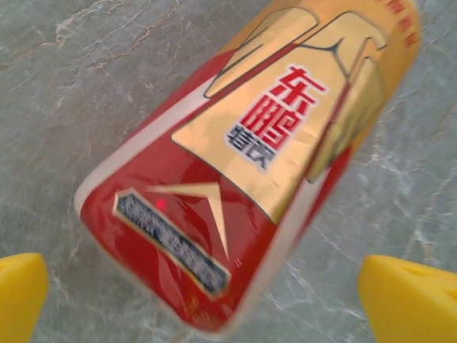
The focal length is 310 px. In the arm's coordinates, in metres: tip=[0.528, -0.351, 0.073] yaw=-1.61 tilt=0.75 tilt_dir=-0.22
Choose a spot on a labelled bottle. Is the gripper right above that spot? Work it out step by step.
Labelled bottle: at (211, 193)
Going straight down, the gripper lands at: (201, 268)
Gap right in the image ≈ 0.001 m
Gap up in the image ≈ 0.021 m
Image right, in the arm's axes = (cos(yaw), sin(yaw)) = (cos(-1.61), sin(-1.61)) = (-0.039, -0.999)
Image up, in the arm's axes = (-sin(yaw), cos(yaw)) = (0.999, -0.039)
Move = gap right · image right + gap up · image up = 0.001 · (-0.039, -0.999) + 0.021 · (0.999, -0.039) = (0.021, -0.002) m
New position = tip + move = (0.528, -0.351) + (0.021, -0.002) = (0.549, -0.353) m
Length of the move = √(0.021² + (-0.002)²) = 0.021 m
Lined up (within 0.02 m)? 0.021 ≥ 0.02, so no
